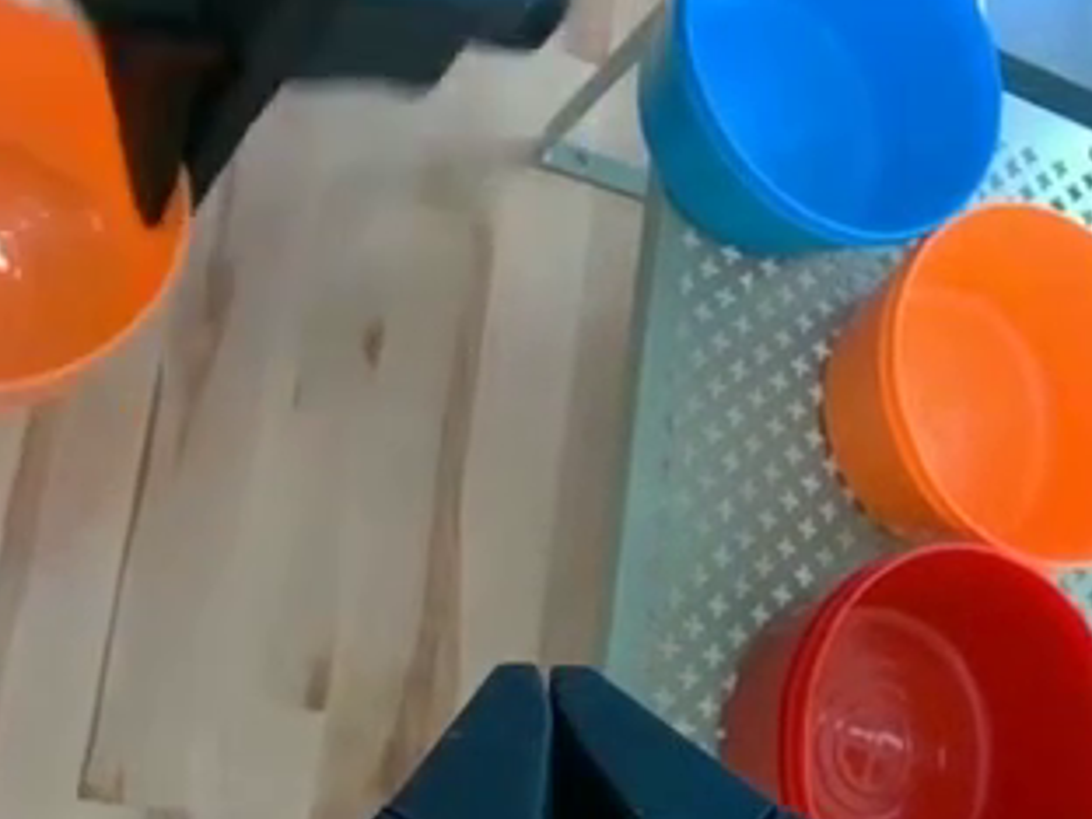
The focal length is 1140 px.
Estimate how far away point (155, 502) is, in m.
0.444
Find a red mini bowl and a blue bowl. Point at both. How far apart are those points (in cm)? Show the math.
Red mini bowl: pixel (925, 712), depth ≈ 37.5 cm
Blue bowl: pixel (824, 89), depth ≈ 39.4 cm
Gap in the image plane ≈ 21.5 cm
Depth gap = 39.4 − 37.5 = 1.9 cm
Distance = √(gap in the image plane² + depth gap²) = √(21.5² + 1.9²) = 21.6 cm
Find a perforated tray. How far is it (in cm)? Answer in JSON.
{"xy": [743, 523], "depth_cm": 37.7}
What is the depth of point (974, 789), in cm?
37.2
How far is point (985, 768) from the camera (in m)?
0.372
